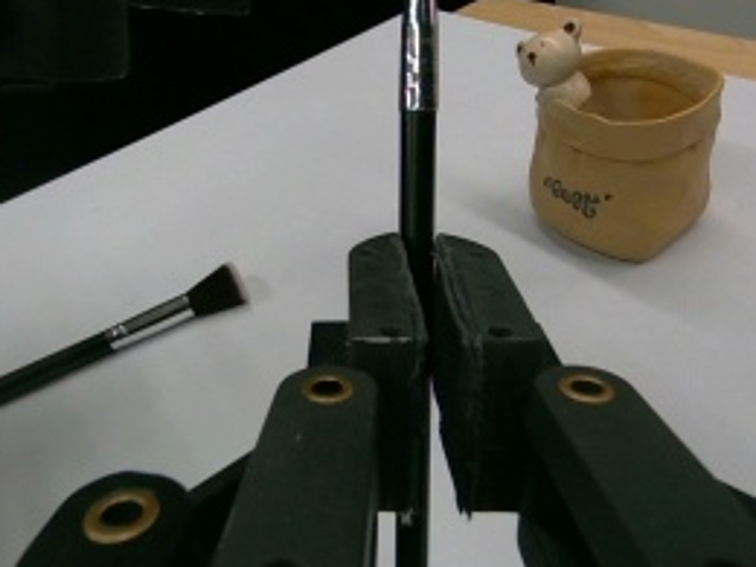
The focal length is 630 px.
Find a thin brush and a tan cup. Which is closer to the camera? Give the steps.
Thin brush: pixel (216, 295), depth ≈ 33.7 cm
Tan cup: pixel (623, 149), depth ≈ 26.3 cm
Comparison: 26.3 < 33.7
Closer to the camera: tan cup
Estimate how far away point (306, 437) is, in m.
0.061
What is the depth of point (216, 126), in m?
0.521
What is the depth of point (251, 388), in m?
0.290
